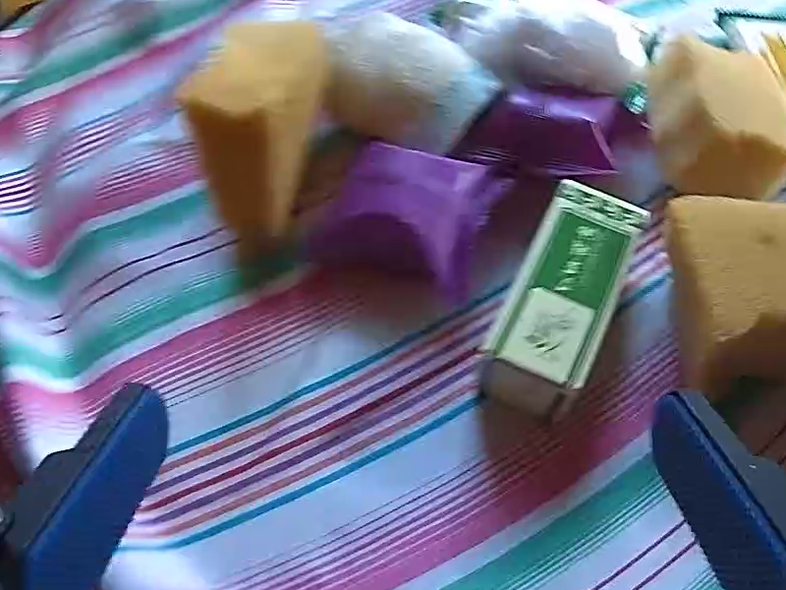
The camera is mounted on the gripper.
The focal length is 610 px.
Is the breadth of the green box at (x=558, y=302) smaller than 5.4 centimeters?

Yep.

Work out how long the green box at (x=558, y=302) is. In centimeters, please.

Around 7.5 centimeters long.

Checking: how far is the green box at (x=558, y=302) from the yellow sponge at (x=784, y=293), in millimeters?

That's roughly 68 millimeters.

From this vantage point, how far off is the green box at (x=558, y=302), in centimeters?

Somewhere near 17.4 centimeters.

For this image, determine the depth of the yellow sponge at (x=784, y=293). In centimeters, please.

Approximately 14.6 centimeters.

